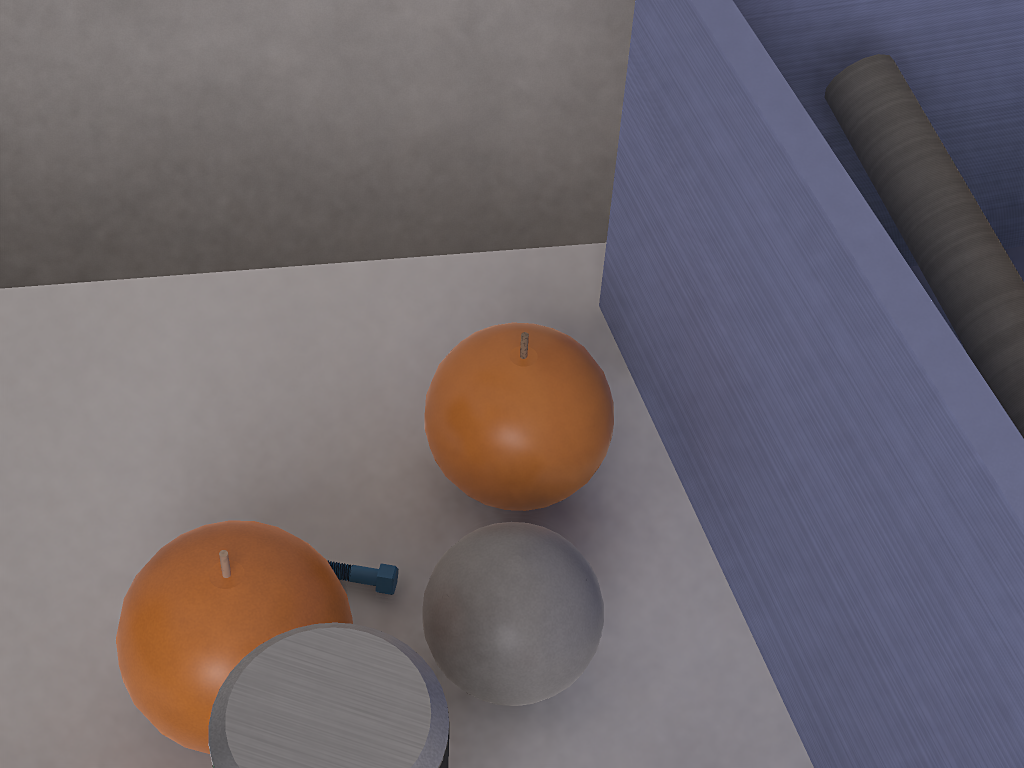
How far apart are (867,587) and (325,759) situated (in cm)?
16.6

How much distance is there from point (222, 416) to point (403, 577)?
0.323ft

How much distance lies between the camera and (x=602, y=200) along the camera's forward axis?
3.097 feet

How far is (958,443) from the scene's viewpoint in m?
0.365

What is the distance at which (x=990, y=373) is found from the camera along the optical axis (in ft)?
1.544

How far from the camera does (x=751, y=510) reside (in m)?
0.503

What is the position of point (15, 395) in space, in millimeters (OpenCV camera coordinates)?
(-183, 4, 580)

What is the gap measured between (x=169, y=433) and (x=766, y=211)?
242mm

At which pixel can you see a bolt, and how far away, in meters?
[368, 575], 0.524 meters

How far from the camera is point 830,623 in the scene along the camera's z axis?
0.458 metres

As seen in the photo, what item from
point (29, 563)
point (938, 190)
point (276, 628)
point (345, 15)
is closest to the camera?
point (276, 628)

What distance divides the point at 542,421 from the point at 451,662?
0.086 meters

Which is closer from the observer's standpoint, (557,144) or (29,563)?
(29,563)

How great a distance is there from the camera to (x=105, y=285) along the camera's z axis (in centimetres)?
62.1

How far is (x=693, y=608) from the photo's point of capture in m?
0.530

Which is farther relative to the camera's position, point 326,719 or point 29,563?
point 29,563

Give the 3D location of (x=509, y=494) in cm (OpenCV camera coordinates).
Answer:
(-0.1, 3.7, 52.4)

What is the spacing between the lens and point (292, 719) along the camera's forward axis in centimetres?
34.4
